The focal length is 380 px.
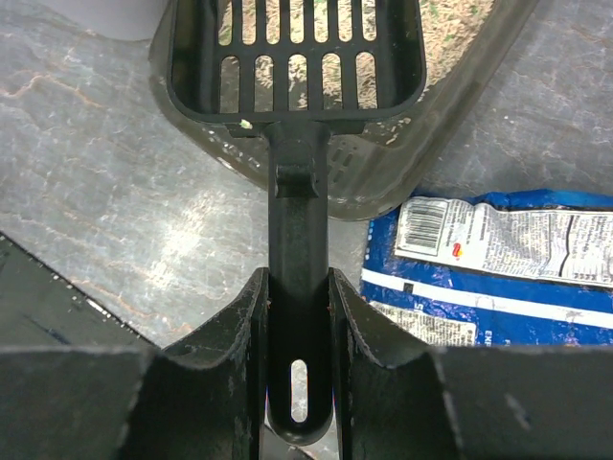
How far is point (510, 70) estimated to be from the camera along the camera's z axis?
35.9 cm

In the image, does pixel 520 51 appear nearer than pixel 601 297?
No

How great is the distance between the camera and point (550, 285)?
11.98 inches

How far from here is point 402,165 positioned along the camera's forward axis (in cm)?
29.4

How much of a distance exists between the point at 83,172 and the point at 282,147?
369 millimetres

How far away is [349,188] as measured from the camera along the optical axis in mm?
306

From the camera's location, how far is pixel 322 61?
16.3cm

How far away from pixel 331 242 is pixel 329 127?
0.251 metres

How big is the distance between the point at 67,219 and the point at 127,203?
0.242ft

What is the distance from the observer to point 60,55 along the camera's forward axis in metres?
0.393

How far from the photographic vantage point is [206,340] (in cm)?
8.1

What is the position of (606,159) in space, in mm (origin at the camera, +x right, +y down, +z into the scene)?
(293, -69, 359)

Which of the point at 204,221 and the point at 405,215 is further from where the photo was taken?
the point at 204,221

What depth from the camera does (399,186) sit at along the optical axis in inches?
11.83

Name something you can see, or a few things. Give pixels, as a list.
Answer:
- black slotted scoop (297, 57)

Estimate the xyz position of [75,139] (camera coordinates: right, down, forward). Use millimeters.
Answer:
(-248, -99, 401)

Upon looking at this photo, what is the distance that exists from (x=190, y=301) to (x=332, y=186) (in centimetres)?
21.1

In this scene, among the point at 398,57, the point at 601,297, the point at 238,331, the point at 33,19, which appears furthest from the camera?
the point at 33,19
